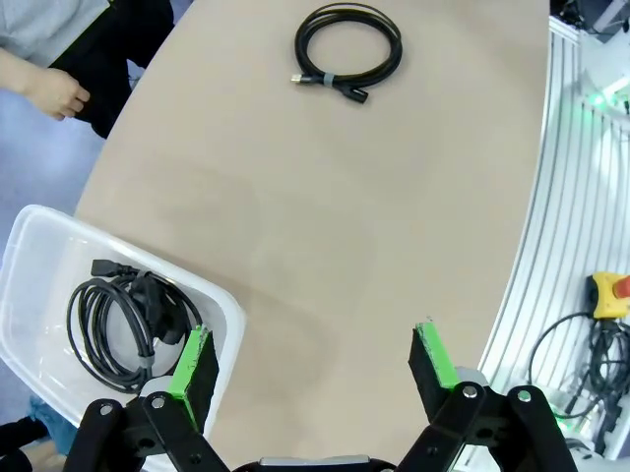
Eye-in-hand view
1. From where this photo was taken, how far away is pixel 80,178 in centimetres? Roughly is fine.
about 148 centimetres
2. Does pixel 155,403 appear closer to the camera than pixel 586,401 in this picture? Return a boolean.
true
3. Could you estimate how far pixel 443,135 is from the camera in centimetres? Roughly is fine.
about 43 centimetres
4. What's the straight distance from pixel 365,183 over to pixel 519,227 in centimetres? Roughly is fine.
about 21 centimetres
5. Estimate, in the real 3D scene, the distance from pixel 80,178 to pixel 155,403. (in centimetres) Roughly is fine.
about 181 centimetres
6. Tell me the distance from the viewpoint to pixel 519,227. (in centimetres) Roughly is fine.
about 41 centimetres
